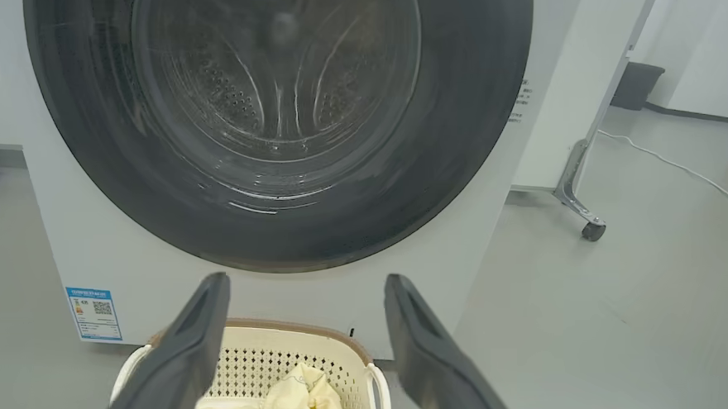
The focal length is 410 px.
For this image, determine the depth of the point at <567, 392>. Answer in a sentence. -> Relative to the camera, the point at <567, 392> sits at a depth of 0.713 m.
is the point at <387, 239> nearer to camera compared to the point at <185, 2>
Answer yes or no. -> no
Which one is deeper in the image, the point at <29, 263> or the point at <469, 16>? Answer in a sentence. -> Between the point at <469, 16> and the point at <29, 263>, the greater distance from the camera belongs to the point at <29, 263>.
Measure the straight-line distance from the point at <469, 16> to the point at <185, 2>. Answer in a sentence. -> Between the point at <469, 16> and the point at <185, 2>, the distance is 0.279 m.
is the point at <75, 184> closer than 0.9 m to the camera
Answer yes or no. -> yes
